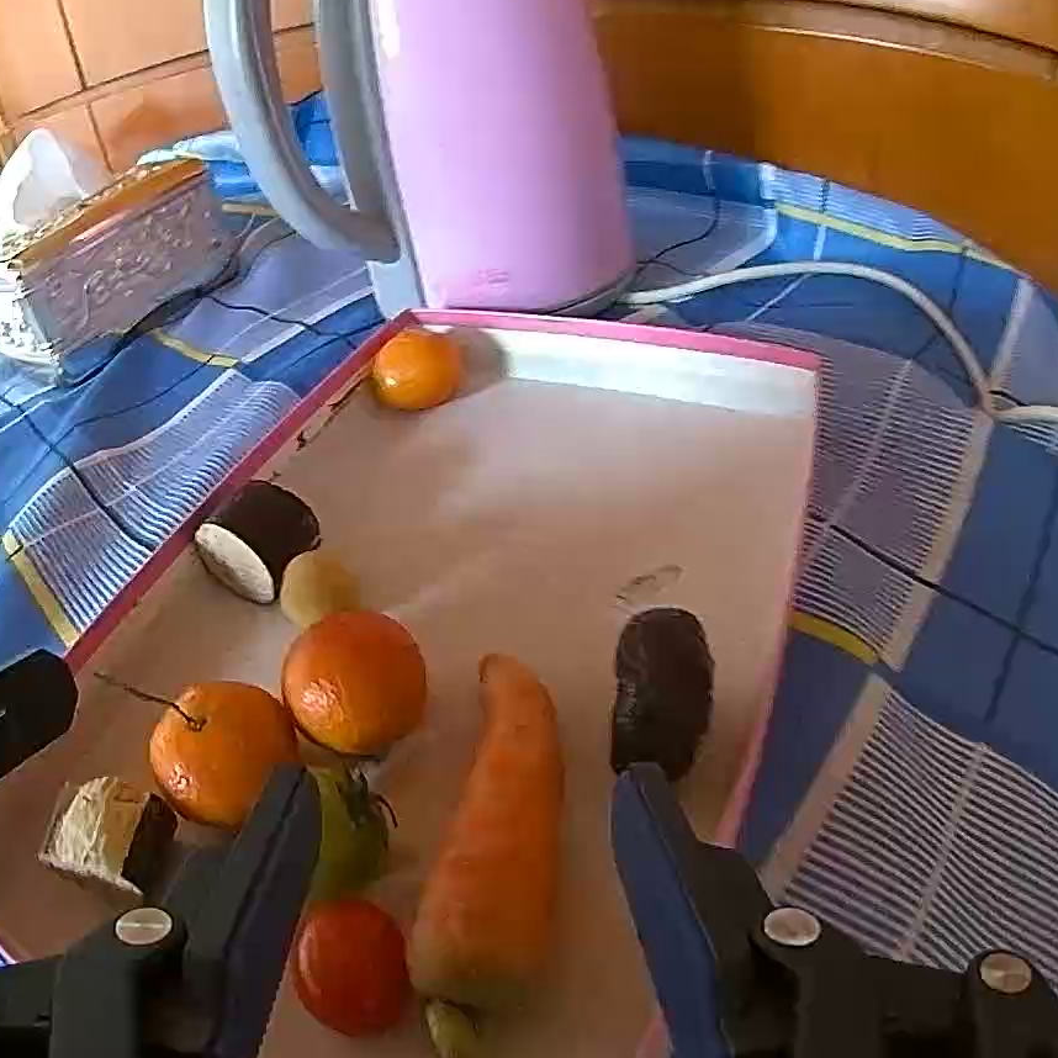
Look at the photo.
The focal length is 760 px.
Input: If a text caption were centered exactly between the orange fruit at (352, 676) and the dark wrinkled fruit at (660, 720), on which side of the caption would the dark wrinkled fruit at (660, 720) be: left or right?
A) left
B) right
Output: B
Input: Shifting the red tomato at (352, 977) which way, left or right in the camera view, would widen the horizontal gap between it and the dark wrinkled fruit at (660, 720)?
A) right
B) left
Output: B
